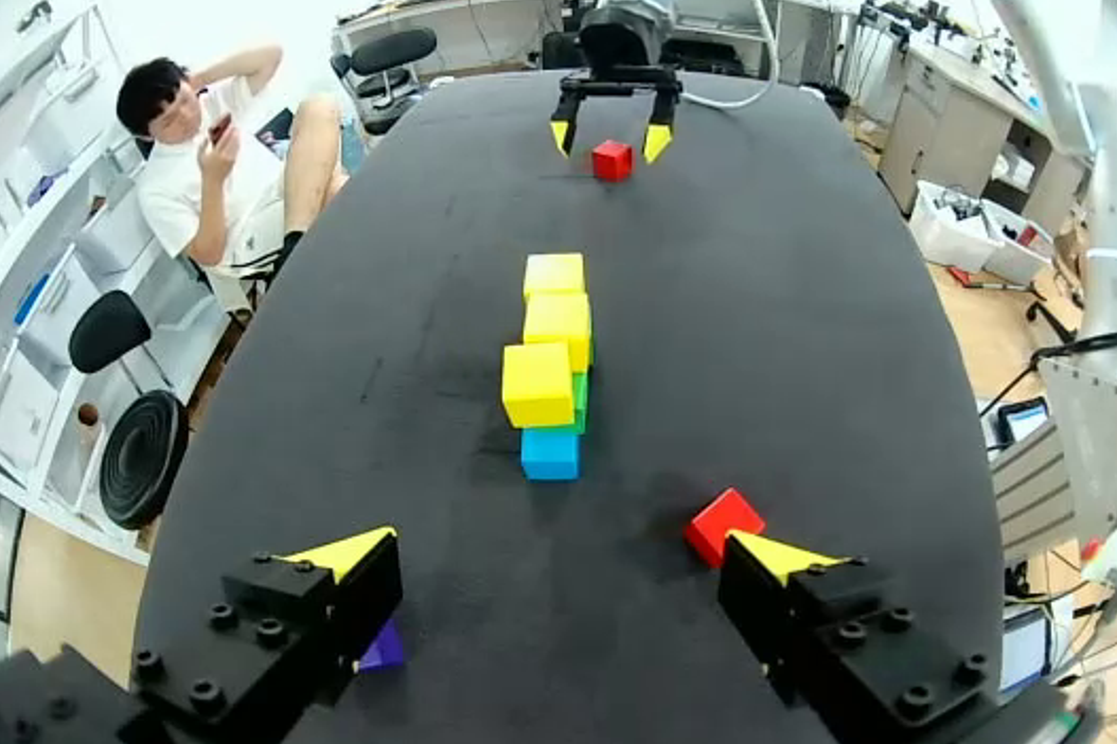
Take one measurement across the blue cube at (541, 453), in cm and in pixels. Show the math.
Actual size: about 3.1 cm
Edges: (522, 453), (577, 453)
Size in the image = 577 - 522 = 55 px
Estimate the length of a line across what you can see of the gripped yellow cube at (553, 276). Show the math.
Actual size: about 3.2 cm
Edges: (525, 278), (584, 275)
Size in the image = sqrt((584 - 525)^2 + (278 - 275)^2) = 59 px
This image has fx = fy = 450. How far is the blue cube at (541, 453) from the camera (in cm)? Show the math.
Depth = focal length * actual size / size in the image = 450 * 3.1 / 55 = 25.4 cm
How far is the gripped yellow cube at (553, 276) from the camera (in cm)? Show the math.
Depth = focal length * actual size / size in the image = 450 * 3.2 / 59 = 24.4 cm
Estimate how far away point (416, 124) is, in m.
0.57
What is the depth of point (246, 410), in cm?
31.9
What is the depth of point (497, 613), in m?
0.23
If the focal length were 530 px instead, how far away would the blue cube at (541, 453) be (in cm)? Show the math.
Depth = focal length * actual size / size in the image = 530 * 3.1 / 55 = 29.9 cm
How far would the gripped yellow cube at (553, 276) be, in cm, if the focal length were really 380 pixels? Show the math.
Depth = focal length * actual size / size in the image = 380 * 3.2 / 59 = 20.6 cm
